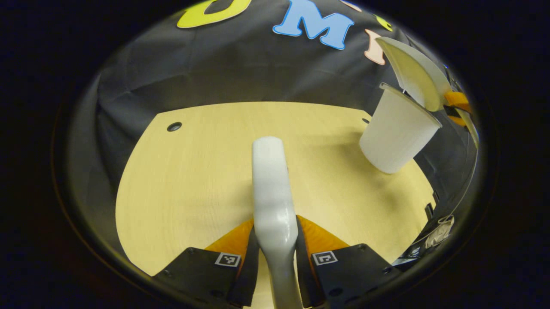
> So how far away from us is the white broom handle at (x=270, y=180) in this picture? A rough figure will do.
It's about 5 in away.
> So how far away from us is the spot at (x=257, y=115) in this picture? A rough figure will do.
It's about 17 in away.
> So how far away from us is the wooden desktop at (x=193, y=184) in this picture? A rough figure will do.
It's about 10 in away.
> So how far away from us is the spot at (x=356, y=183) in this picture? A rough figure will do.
It's about 12 in away.
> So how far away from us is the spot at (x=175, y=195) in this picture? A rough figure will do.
It's about 9 in away.
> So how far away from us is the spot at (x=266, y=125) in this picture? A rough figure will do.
It's about 16 in away.
